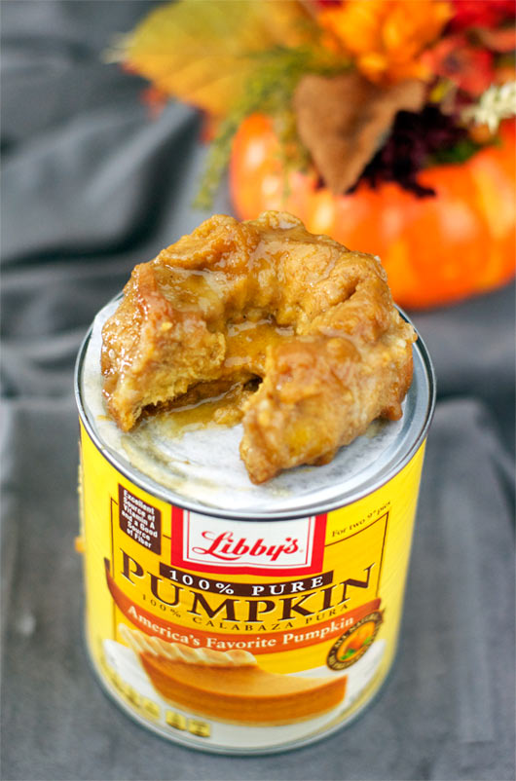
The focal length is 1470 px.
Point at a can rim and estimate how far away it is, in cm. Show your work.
Pixel: (255, 515)
Endpoints: (106, 457), (422, 442)
Size in pixels = √((422 − 106)² + (457 − 442)²) = 316 px
True size ≈ 8.9 cm
Depth = focal length × true size ÷ size in pixels = 1470 × 8.9 ÷ 316 = 41.4 cm
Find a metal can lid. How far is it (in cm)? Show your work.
Pixel: (221, 464)
Endpoints: (90, 435), (408, 459)
Size in pixels = √((408 − 90)² + (459 − 435)²) = 319 px
True size ≈ 9.2 cm
Depth = focal length × true size ÷ size in pixels = 1470 × 9.2 ÷ 319 = 42.4 cm
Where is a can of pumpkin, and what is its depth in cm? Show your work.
Pixel: (243, 575)
Endpoints: (80, 547), (399, 598)
Size in pixels = √((399 − 80)² + (598 − 547)²) = 323 px
True size ≈ 9.7 cm
Depth = focal length × true size ÷ size in pixels = 1470 × 9.7 ÷ 323 = 44.1 cm
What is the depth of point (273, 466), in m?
0.41
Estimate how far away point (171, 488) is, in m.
0.42
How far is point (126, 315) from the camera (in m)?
0.43
